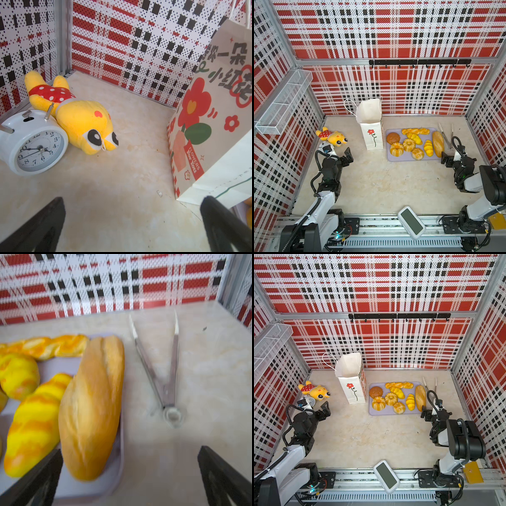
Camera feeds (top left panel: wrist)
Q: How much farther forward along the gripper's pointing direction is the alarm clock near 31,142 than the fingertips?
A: Approx. 10.6 cm.
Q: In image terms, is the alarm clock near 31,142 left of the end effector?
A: Yes.
